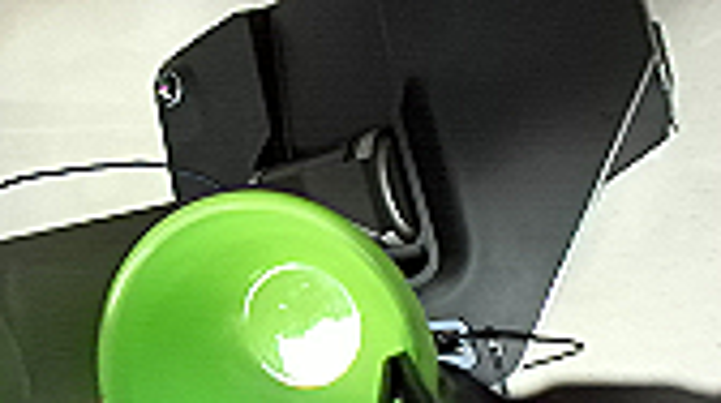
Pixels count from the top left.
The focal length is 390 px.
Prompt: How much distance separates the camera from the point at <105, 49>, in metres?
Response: 1.080 metres

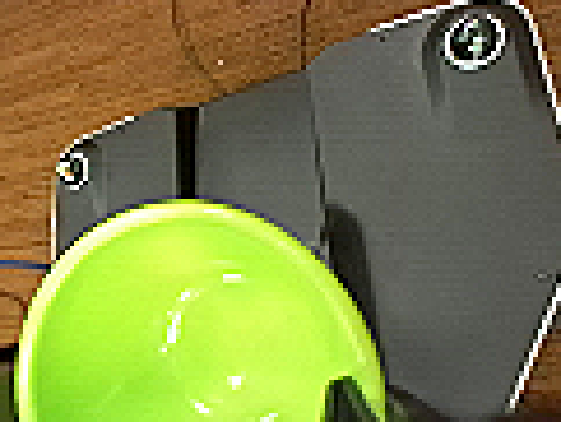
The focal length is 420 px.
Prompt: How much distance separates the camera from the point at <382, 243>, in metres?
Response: 0.403 metres

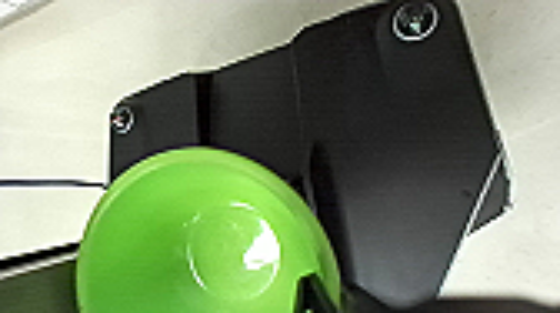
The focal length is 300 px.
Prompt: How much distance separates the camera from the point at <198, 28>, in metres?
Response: 0.877 metres

